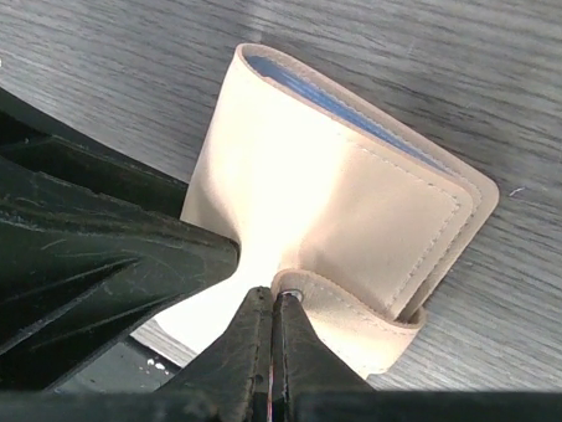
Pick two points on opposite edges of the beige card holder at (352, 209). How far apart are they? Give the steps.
Real span ~ 7.6 cm
Edges: (193, 173), (424, 314)
Span in pixels = sqrt((424 - 193)**2 + (314 - 173)**2) = 271 px
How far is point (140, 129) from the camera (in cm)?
18.6
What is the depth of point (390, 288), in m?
0.140
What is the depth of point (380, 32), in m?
0.133
